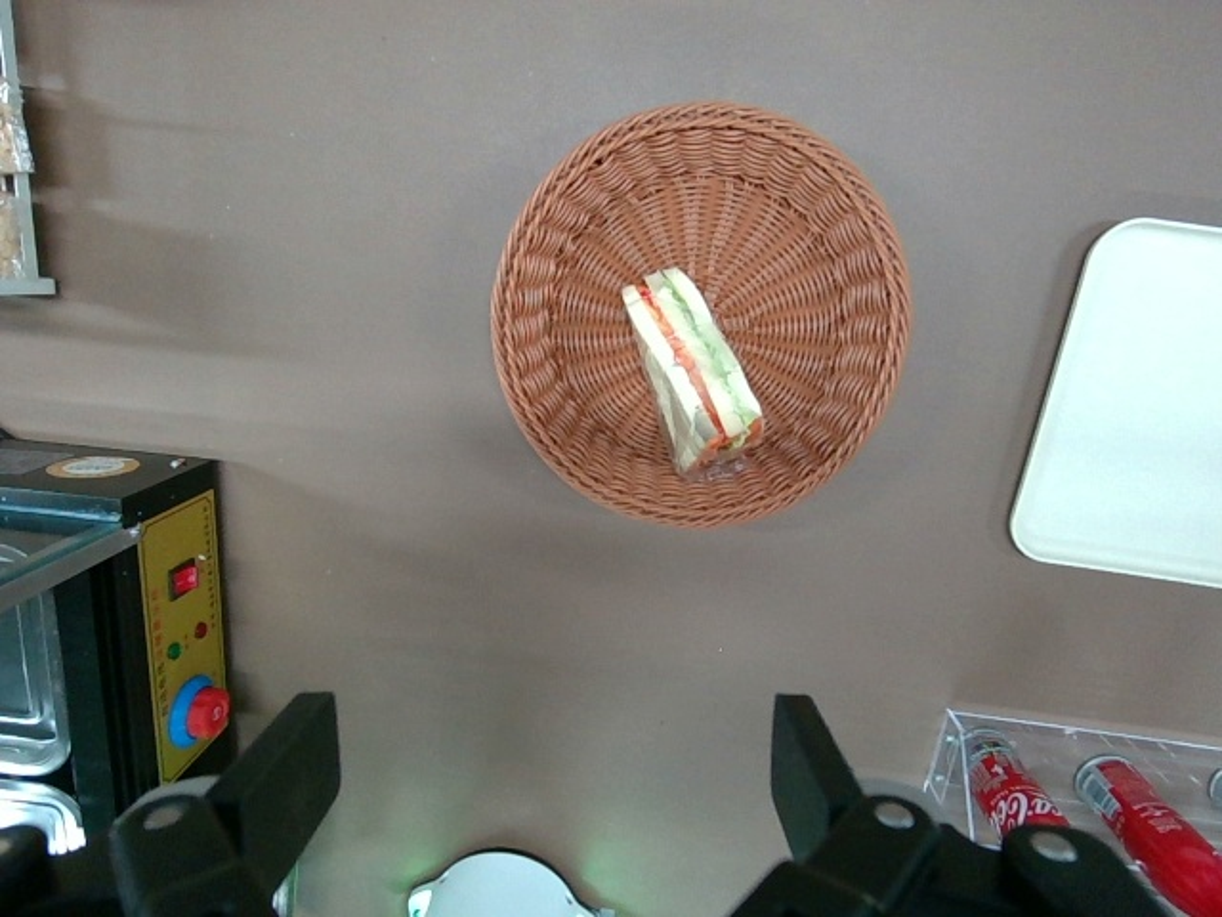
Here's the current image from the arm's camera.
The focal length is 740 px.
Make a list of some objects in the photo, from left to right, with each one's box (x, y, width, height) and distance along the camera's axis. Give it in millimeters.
1. round wicker basket: [493, 103, 416, 424]; 547 mm
2. wrapped sandwich: [622, 267, 142, 213]; 472 mm
3. clear plastic bin: [924, 709, 298, 153]; 639 mm
4. red soda bottle: [962, 730, 107, 107]; 575 mm
5. white rectangular tray: [1010, 218, 212, 368]; 578 mm
6. red soda bottle: [1075, 757, 147, 160]; 542 mm

